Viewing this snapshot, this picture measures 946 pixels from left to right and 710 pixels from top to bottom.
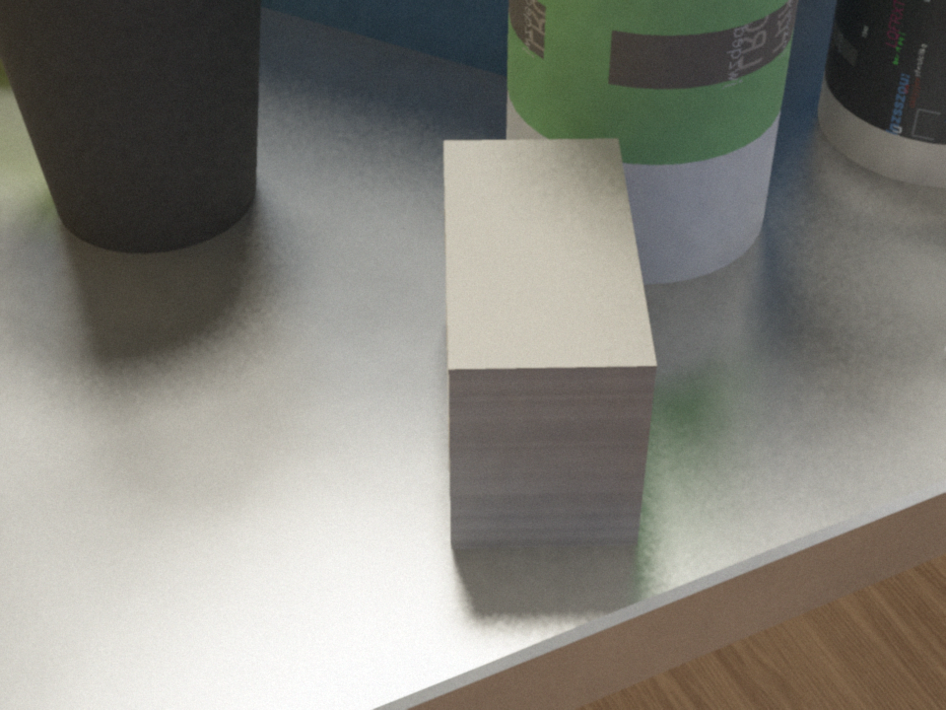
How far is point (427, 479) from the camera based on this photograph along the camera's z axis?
1.228 feet

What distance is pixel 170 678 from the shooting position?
0.33 m

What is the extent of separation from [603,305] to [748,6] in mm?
94

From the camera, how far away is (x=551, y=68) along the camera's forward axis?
0.40 m

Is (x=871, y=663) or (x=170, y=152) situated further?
(x=871, y=663)

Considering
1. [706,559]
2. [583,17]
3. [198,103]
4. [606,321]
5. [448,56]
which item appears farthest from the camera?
[448,56]

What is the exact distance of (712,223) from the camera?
0.42 metres

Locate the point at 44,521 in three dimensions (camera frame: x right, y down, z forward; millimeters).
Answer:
(-101, 39, 364)

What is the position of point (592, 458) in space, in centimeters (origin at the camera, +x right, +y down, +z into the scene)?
(2.6, 2.3, 33.9)

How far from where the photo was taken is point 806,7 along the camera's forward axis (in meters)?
0.55

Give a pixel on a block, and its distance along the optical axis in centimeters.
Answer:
(544, 345), 32.6 centimeters

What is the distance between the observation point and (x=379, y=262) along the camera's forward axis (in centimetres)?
43.7

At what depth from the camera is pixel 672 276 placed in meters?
0.43

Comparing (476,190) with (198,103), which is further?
(198,103)

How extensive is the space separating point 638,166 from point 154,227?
136mm

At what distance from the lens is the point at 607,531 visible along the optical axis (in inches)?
13.99

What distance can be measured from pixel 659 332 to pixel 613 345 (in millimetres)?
91

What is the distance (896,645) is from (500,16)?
45.39 inches
